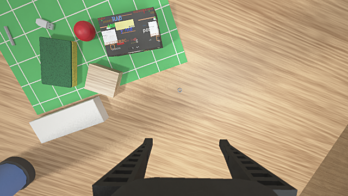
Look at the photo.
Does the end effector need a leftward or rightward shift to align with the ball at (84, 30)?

Left

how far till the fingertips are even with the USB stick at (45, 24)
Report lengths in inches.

8.4 inches

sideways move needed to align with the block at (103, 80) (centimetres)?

Left by 16.6 centimetres

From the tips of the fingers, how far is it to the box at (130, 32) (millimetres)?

230 millimetres

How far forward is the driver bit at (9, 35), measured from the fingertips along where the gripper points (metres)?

0.218 metres

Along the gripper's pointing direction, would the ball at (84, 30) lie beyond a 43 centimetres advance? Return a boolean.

False

